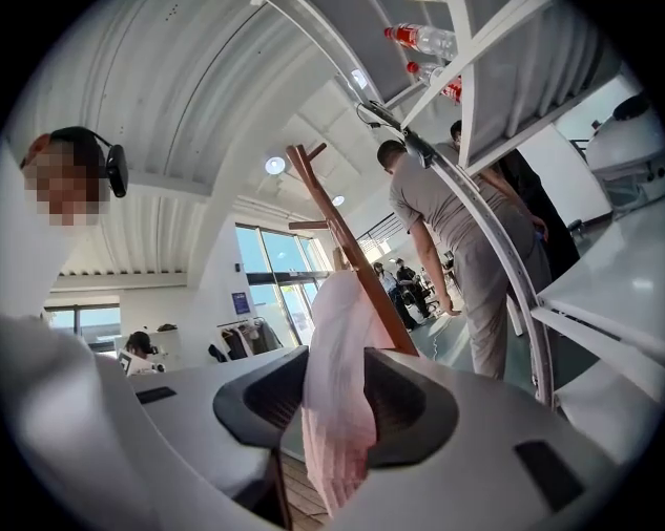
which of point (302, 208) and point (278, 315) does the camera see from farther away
point (302, 208)

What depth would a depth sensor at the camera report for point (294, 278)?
474 centimeters

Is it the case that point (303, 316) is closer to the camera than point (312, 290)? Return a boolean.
true

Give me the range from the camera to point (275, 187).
440 centimeters

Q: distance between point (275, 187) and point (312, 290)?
346 centimeters

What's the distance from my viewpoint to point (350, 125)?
402 centimeters

